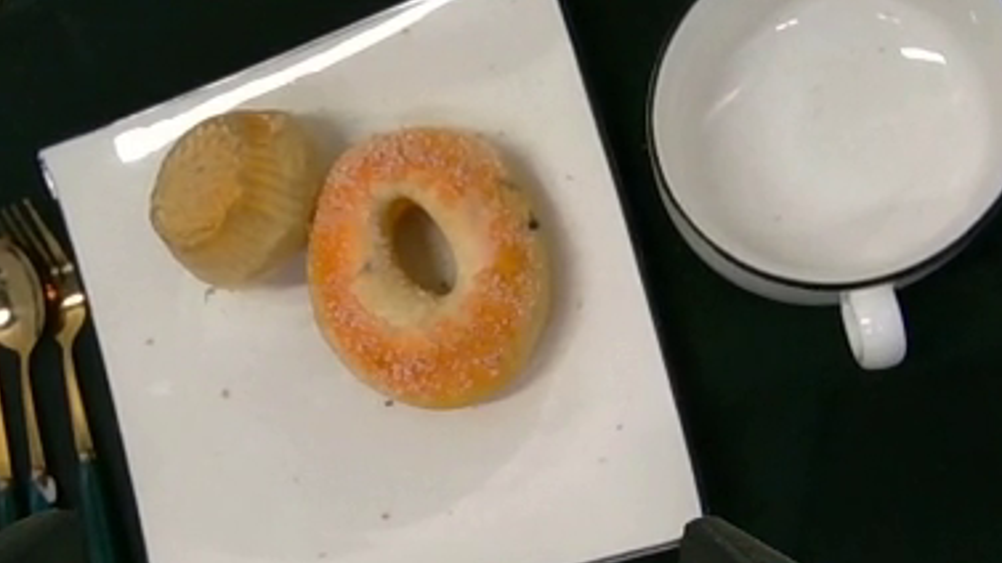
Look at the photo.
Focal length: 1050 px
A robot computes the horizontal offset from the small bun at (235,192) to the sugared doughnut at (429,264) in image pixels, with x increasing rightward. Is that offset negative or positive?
positive
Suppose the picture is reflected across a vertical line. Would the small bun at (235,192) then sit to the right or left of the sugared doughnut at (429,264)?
right
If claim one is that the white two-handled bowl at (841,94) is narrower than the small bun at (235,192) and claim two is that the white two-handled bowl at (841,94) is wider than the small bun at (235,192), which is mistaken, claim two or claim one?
claim one
